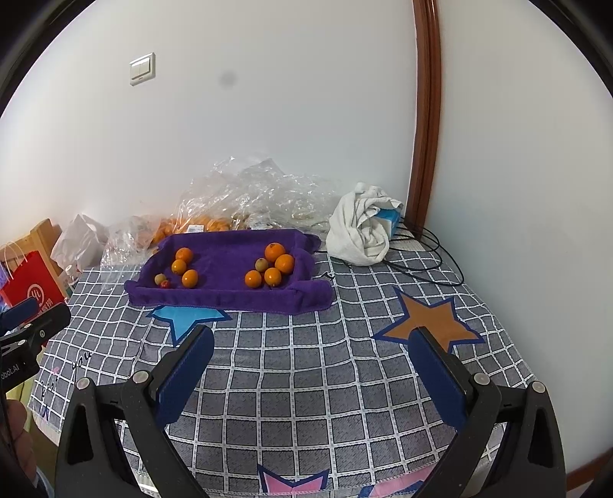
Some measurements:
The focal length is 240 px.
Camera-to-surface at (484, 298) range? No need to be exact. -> The surface at (484, 298) sits about 42 cm away.
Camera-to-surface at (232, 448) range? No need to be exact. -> The surface at (232, 448) sits about 20 cm away.
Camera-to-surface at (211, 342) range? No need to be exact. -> The surface at (211, 342) sits about 10 cm away.
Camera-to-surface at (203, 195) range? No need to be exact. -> The surface at (203, 195) sits about 58 cm away.
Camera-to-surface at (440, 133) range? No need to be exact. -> The surface at (440, 133) sits about 51 cm away.
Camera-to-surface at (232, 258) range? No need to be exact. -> The surface at (232, 258) sits about 50 cm away.
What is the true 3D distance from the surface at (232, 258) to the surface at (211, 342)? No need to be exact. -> The distance is about 42 cm.
